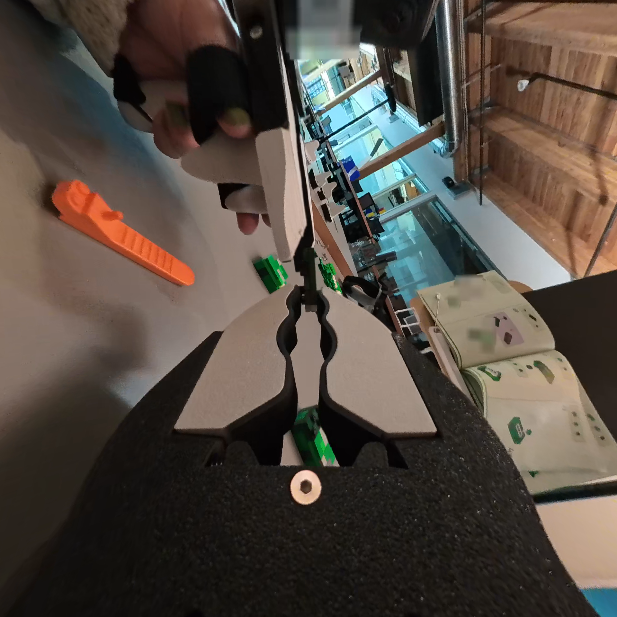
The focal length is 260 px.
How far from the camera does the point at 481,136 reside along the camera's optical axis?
405.9cm

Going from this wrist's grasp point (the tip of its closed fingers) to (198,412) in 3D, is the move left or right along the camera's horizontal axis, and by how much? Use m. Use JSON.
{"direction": "left", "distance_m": 0.029}

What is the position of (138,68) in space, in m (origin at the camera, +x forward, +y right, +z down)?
(0.141, -0.092, -0.130)

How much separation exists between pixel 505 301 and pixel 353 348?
0.569 metres

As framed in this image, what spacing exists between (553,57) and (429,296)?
458.9cm

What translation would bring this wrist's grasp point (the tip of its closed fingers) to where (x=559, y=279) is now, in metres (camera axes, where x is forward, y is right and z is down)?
(3.450, 3.491, -0.390)

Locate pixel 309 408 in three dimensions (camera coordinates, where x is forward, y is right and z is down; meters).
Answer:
(0.233, 0.001, 0.091)

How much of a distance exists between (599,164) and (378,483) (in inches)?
178.67

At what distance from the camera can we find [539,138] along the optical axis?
11.309 ft

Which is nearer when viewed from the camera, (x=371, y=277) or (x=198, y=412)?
(x=198, y=412)

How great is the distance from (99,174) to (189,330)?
3.75 inches

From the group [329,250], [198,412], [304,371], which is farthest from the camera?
[329,250]

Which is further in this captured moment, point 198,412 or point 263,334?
point 263,334

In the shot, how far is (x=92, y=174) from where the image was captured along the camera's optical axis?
13.5 cm

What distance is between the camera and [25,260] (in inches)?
3.77

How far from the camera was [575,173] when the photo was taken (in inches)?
115.60

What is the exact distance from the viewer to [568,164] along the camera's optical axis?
119.44 inches

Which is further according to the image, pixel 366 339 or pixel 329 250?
pixel 329 250

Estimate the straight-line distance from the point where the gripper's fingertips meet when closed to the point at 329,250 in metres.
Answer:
0.603

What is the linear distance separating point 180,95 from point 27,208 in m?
0.098

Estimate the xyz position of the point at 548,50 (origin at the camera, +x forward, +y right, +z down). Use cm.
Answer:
(302.5, 280.7, -301.0)

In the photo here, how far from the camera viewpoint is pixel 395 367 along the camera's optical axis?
0.081m

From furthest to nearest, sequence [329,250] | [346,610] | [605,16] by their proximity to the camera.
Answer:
[605,16], [329,250], [346,610]

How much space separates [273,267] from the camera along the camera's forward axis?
26.8 centimetres

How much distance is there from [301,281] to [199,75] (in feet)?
0.948

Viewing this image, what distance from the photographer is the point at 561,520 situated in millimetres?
2532

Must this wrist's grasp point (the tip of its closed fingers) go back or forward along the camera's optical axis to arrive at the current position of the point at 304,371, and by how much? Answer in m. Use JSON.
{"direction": "forward", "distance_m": 0.139}
